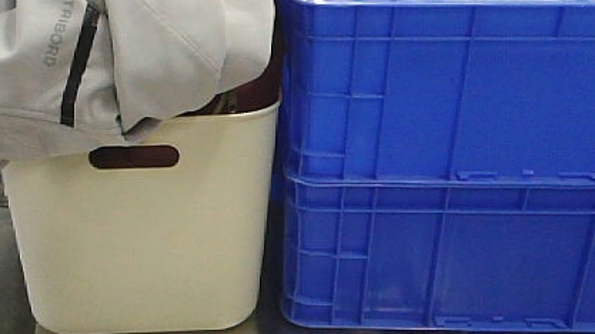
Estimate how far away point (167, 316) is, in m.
0.673
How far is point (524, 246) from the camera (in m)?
0.662
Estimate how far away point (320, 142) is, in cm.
61.5
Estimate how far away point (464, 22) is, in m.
0.570
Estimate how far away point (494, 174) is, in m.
0.628
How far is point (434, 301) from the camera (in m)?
0.684
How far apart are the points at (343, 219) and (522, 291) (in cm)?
19.9
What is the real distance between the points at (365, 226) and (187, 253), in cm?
16.6
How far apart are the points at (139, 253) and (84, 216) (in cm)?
6.1
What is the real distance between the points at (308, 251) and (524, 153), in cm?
21.1
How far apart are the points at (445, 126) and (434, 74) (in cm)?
4.7
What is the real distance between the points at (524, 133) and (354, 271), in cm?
19.6
